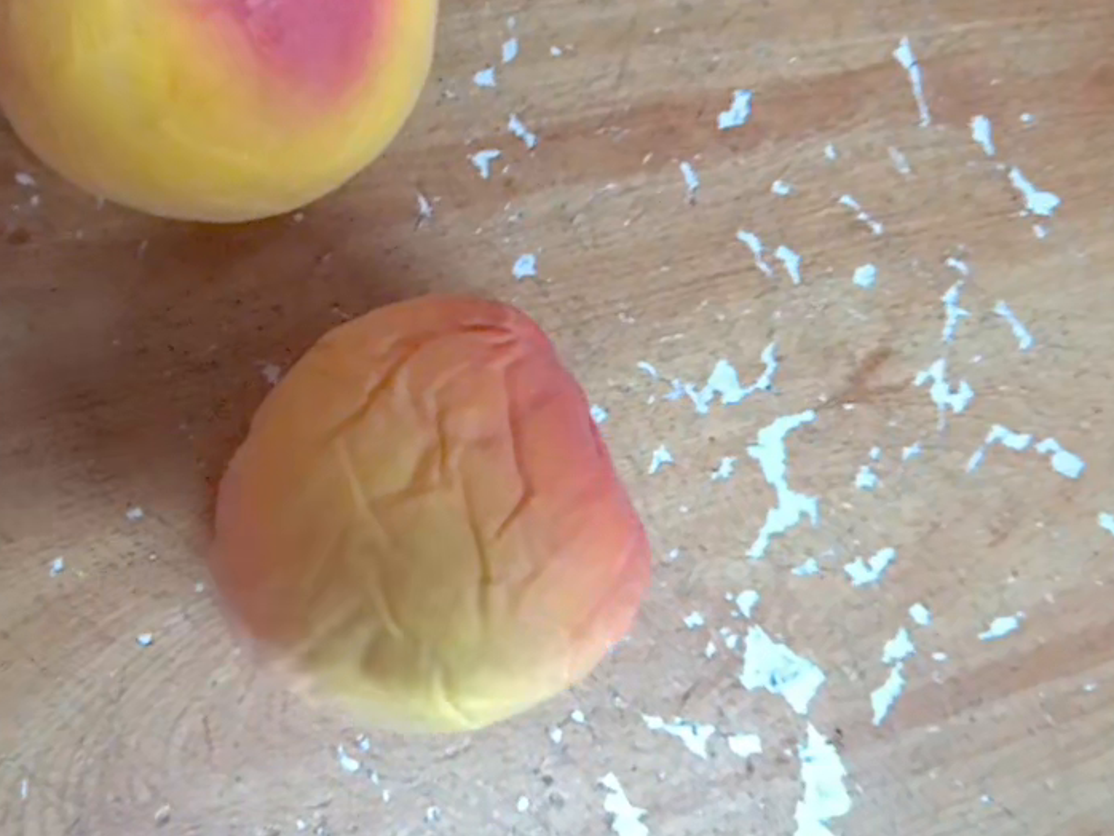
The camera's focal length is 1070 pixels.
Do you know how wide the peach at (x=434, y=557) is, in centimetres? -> Approximately 6.5 centimetres.
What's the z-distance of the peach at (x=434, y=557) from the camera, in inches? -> It's roughly 6.1 inches from the lens.
